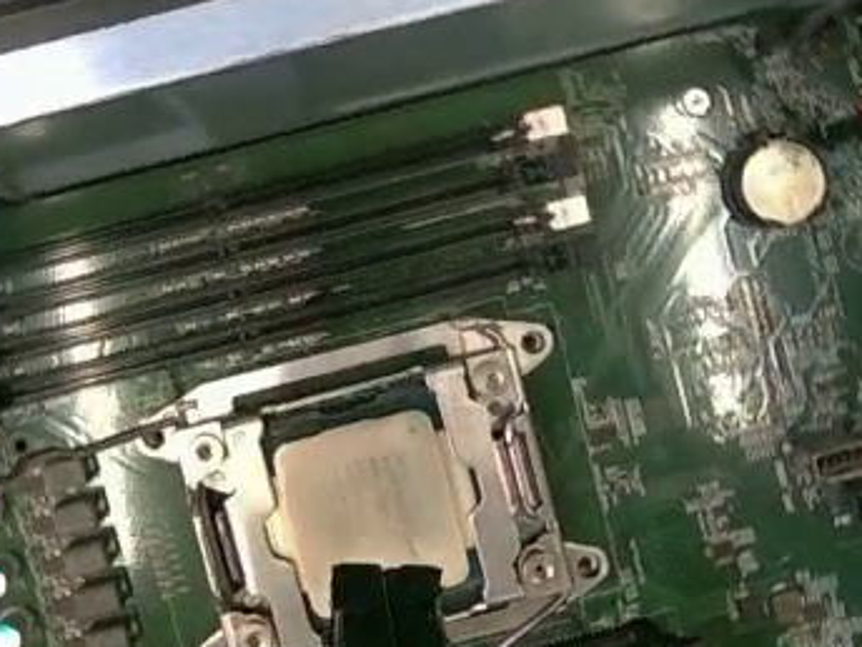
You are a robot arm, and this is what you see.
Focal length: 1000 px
Q1. Looking at the round coin battery, how wide is it in inches?
A1. Roughly 1.0 inches

Q2. What is the distance between the camera and the cover in inches?
A2. Roughly 9.2 inches

